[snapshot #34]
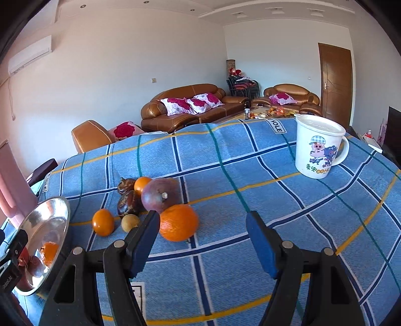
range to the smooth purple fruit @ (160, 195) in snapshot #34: 186 mm
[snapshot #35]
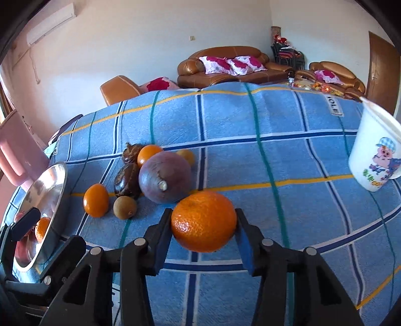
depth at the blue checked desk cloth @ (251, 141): 204 mm
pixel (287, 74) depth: 2238 mm
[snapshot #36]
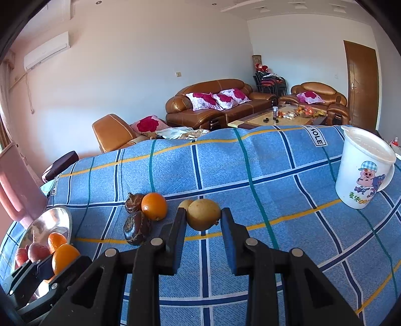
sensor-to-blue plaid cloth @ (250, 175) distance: 232 mm
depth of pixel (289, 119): 1353 mm
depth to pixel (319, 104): 2135 mm
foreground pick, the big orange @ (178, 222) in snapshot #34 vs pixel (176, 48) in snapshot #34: The big orange @ (178, 222) in snapshot #34
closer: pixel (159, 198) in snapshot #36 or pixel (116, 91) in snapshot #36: Pixel (159, 198) in snapshot #36
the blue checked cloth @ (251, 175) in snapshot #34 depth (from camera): 260 mm
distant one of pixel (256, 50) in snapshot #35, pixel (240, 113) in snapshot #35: Pixel (256, 50) in snapshot #35
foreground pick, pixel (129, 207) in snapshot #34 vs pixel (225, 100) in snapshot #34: Pixel (129, 207) in snapshot #34
